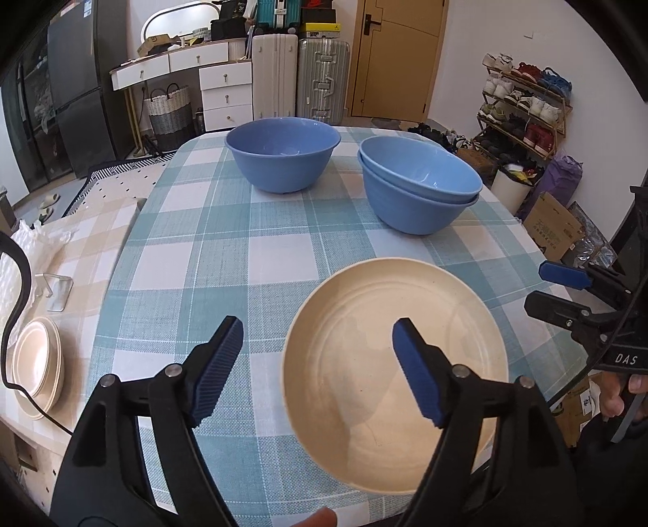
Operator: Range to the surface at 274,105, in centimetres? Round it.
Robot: It's about 155 cm away.
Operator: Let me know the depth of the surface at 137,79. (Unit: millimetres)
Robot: Depth: 1058 mm.
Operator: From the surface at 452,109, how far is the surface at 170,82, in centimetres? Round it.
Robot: Estimated: 267 cm.
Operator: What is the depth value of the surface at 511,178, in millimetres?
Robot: The camera is 1051 mm from the surface at 511,178.
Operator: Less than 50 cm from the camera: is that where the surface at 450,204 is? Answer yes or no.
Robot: yes
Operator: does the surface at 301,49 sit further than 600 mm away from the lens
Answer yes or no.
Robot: yes
